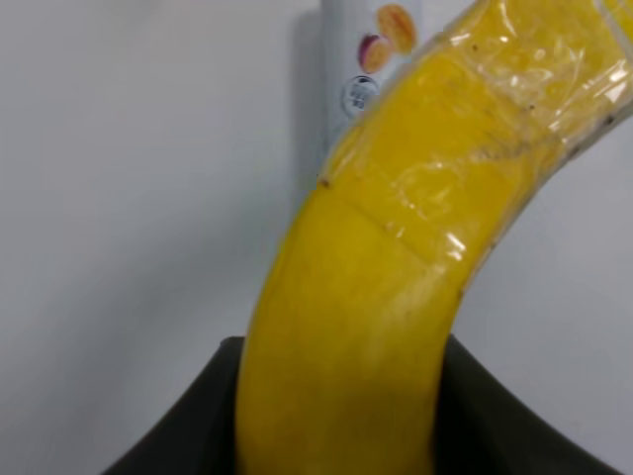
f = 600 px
[request] What's the camera depth reading for the banana near 376,298? Tell me briefly.
[reply] The depth of the banana near 376,298 is 83mm.
[request] whether the point at 183,149 is farther from the viewer than the point at 336,311
[reply] Yes
[request] Can you tell how far the point at 157,179 is from the camera? Tell me briefly.
[reply] The estimated depth of the point at 157,179 from the camera is 331mm.
[request] Quick one: depth of the point at 278,160? Tell me briefly.
[reply] The point at 278,160 is at a depth of 328mm.
[request] Would you say the point at 337,235 is behind the point at 247,185, depth-wise, from the camera's view?
[reply] No
[request] What distance separates the point at 44,356 from the camera? Tell me briefly.
[reply] The point at 44,356 lies at roughly 331mm from the camera.
[request] Taking depth into account, what's the distance between the banana near 376,298 and the point at 337,235? Tell me briefly.
[reply] The distance from the banana near 376,298 to the point at 337,235 is 11mm.
[request] Report the point-to-point distance between the point at 278,160 and the point at 44,356. Tell me briefly.
[reply] The 3D distance between the point at 278,160 and the point at 44,356 comes to 166mm.
